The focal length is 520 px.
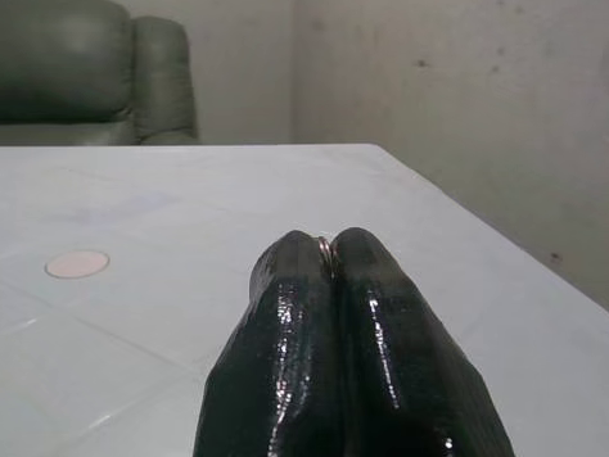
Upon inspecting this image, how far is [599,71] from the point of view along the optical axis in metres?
0.559

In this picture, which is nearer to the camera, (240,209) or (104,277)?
(104,277)

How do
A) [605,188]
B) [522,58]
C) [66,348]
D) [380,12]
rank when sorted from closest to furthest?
[66,348], [605,188], [522,58], [380,12]

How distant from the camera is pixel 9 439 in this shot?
0.251m

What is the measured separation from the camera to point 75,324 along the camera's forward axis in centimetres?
34.5

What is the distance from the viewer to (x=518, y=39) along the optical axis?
0.681 m

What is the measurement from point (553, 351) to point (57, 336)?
32.1cm

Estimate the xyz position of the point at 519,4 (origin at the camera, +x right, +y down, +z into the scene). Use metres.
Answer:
(0.273, -0.285, 0.674)

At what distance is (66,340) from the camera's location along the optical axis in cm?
32.8

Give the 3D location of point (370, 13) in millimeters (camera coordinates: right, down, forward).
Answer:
(135, -444, 1079)

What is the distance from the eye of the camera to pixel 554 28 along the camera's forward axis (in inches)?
24.26

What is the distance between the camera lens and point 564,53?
60.3cm

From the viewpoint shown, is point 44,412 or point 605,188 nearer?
point 44,412

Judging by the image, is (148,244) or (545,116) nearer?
(148,244)

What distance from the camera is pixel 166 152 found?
867 millimetres

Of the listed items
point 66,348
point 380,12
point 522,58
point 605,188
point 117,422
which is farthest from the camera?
point 380,12

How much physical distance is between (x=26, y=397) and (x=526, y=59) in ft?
2.144

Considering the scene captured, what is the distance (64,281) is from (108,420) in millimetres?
164

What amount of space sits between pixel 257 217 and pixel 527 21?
0.425 m

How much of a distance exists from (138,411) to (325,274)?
23.1 cm

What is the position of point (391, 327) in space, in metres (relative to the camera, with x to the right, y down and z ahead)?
(0.011, 0.013, 0.068)

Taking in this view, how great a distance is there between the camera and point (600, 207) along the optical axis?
1.855 ft

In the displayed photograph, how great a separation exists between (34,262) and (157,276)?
0.109 m
